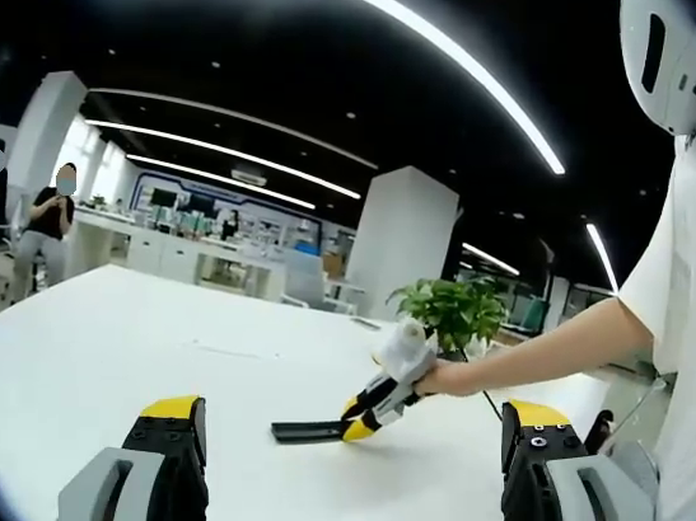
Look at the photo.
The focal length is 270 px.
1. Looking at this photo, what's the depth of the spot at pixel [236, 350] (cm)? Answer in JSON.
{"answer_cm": 55.7}
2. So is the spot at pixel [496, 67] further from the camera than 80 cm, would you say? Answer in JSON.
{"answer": true}
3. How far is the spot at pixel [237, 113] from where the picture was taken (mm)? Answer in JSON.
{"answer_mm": 2369}
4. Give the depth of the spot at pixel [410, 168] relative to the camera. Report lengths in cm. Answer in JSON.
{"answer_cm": 263.1}
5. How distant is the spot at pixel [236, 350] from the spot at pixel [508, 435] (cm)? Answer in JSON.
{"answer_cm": 59.4}
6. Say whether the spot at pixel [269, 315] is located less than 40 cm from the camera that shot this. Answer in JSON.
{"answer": false}
